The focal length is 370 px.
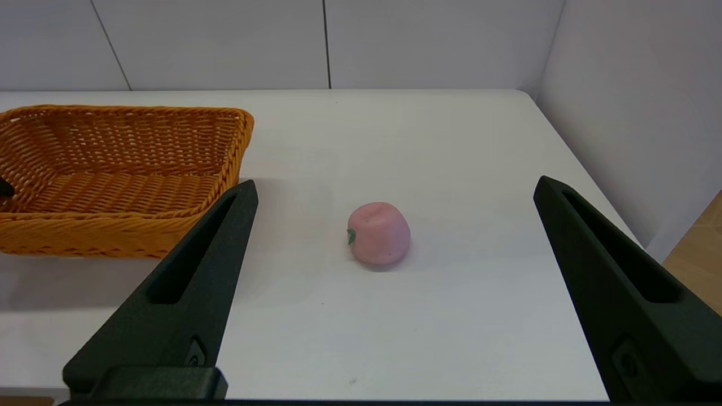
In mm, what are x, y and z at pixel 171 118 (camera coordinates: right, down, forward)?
(-222, -99, 423)

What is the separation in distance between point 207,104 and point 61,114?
10.00 inches

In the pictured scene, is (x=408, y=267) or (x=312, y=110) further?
(x=312, y=110)

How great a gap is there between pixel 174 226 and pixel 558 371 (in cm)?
32.5

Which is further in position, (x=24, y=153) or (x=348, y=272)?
(x=24, y=153)

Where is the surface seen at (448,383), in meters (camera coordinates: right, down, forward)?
(0.063, 0.131, 0.265)

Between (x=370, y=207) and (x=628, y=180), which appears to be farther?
(x=628, y=180)

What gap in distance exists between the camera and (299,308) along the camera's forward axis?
1.047 feet

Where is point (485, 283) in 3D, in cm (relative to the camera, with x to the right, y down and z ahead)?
(11.4, 7.3, 33.4)

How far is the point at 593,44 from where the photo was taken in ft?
1.644

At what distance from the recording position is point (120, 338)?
6.7 cm

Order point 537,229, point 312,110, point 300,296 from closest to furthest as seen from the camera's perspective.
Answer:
point 300,296, point 537,229, point 312,110

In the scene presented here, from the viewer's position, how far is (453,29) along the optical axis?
1.981 feet

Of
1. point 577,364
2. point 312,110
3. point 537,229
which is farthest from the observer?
point 312,110

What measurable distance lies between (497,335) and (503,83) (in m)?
0.516

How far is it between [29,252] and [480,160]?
1.673 feet

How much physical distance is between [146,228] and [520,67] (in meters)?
0.629

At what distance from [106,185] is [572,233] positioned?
51.5cm

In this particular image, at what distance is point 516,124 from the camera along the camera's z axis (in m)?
0.568

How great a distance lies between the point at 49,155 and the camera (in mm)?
434

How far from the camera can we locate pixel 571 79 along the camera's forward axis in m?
0.560

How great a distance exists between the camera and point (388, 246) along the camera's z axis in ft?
1.089

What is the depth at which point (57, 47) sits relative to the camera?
65.1 centimetres
